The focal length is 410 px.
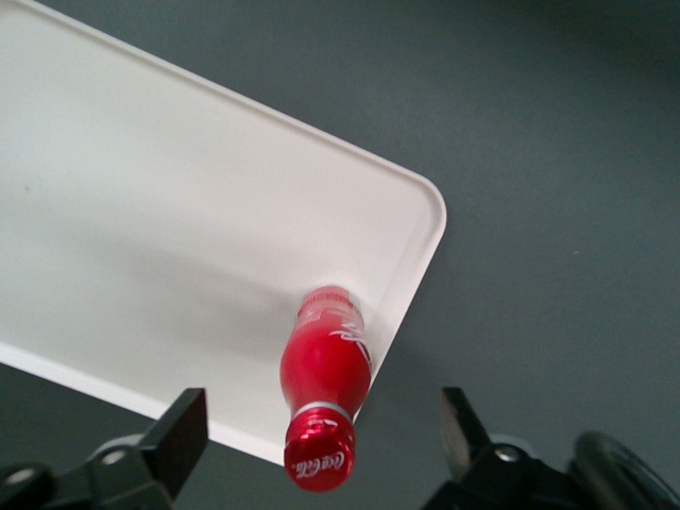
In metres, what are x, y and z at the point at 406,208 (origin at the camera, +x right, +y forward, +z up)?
(0.046, 0.310, 0.035)

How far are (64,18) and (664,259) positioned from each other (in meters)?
0.481

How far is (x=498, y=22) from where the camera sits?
0.292m

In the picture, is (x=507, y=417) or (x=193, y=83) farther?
(x=507, y=417)

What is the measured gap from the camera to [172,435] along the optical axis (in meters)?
0.120

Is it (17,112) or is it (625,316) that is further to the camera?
(625,316)

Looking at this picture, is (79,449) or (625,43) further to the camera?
(79,449)

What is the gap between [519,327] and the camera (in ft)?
1.080

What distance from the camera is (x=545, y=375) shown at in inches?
13.27

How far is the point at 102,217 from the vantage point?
0.989 feet

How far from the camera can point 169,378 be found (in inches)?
12.71

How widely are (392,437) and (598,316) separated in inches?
7.71

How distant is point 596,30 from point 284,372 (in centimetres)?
32.2

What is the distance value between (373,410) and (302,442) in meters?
0.191

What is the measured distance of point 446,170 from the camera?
0.306 metres

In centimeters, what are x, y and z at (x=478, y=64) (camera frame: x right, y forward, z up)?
(9.7, 29.6, 13.9)

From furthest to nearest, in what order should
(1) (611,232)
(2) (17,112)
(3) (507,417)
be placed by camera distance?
(3) (507,417), (1) (611,232), (2) (17,112)

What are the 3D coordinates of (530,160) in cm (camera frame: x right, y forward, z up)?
(14.1, 30.8, 7.2)

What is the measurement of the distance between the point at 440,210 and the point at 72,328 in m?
0.297

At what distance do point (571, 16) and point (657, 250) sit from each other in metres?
0.192

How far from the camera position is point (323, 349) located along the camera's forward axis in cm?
20.3

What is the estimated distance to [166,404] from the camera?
0.326 meters

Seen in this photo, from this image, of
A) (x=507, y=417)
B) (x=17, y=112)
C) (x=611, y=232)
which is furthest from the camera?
(x=507, y=417)
